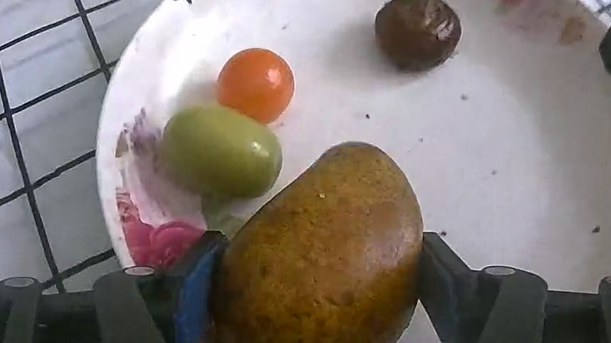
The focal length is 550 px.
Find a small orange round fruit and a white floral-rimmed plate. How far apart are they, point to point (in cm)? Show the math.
Small orange round fruit: at (256, 85), depth: about 18.9 cm
White floral-rimmed plate: at (609, 187), depth: about 18.8 cm
Difference across the image: about 13.7 cm
Depth difference = 18.9 - 18.8 = 0.1 cm
Distance = sqrt(difference across the image^2 + depth difference^2) = sqrt(13.7^2 + 0.1^2) = 13.7 cm
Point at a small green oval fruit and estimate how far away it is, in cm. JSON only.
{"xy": [221, 149], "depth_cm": 16.8}
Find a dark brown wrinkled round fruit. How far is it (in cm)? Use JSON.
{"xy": [416, 33], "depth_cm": 21.2}
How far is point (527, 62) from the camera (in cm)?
22.5
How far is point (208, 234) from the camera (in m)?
0.14
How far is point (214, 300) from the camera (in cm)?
12.6
